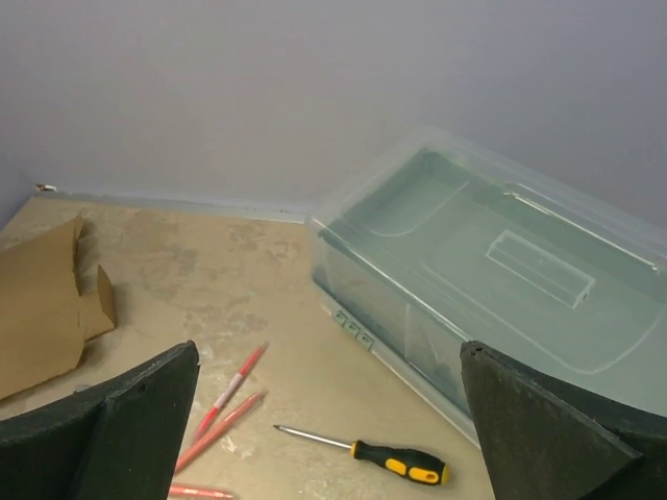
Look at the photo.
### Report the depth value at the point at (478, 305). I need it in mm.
349 mm.

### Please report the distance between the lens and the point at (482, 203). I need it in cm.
41.4 cm.

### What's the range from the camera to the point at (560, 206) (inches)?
15.3 in.

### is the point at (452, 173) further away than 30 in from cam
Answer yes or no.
No.

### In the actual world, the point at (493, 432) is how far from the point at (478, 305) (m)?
0.243 m.

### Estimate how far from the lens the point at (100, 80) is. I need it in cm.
66.8 cm.

